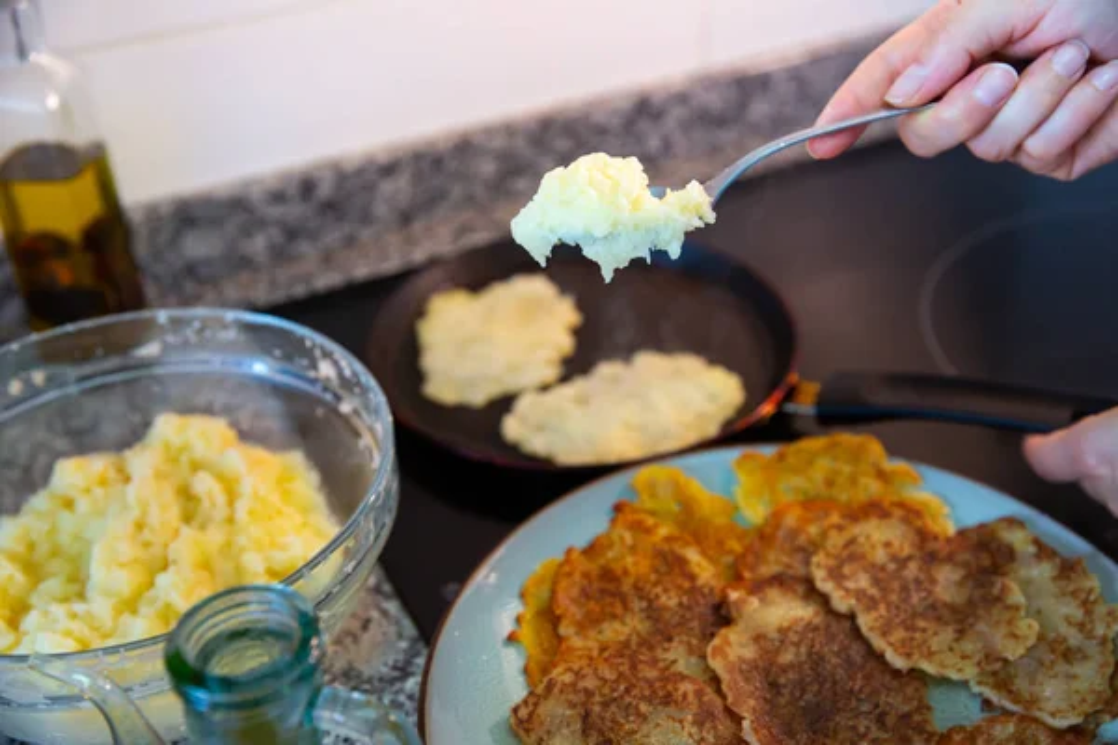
Q1. Judging from the image, how far is the mashed potato on spoon at (608, 213) from the metal spoon at (785, 144)? Give it in cm.
A1. 6.6

Q2. Which one is closer to the lens, the spot at (485, 386) or the spot at (729, 548), in this image?
A2. spot at (729, 548)

Q3. Can you tell how far the metal spoon at (785, 144) is from the camera? Give it in cm.
A3. 55.9

Q4. How far does the mashed potato on spoon at (608, 213) lie from the point of view of this shot? Give it in cm.
A4. 53.7

Q5. Estimate the depth separation of the spot at (60, 67) relative to the spot at (927, 572). Give it in cm.
A5. 9.7

Q6. Straight-line distance, the spot at (485, 386) to the spot at (927, 572)? Give it in cm.
A6. 22.7

Q7. How far apart, point to point, are the spot at (729, 548) and the spot at (60, 67)? Give it in cm.
A7. 32.2

